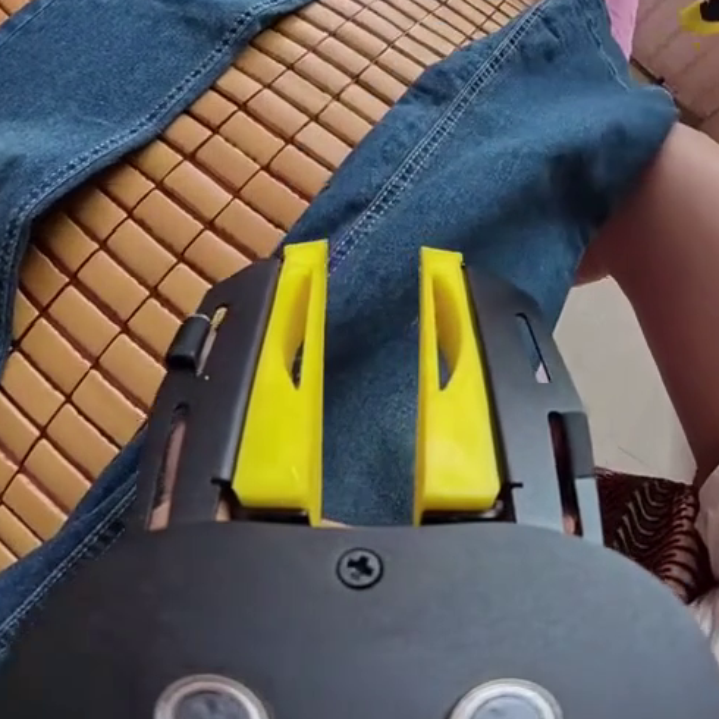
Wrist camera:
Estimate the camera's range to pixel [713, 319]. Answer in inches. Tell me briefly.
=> Maybe 10.1 in.
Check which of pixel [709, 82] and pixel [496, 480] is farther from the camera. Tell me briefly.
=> Pixel [709, 82].
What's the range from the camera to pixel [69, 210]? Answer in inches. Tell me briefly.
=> Its depth is about 7.6 in.
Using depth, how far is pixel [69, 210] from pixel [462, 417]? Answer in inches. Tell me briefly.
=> Just about 9.3 in.
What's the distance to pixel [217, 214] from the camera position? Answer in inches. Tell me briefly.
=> I'd say 8.5 in.
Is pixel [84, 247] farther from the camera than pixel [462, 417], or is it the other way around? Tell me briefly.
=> The more distant is pixel [84, 247].
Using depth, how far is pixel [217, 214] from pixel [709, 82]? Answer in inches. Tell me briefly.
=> Roughly 74.1 in.
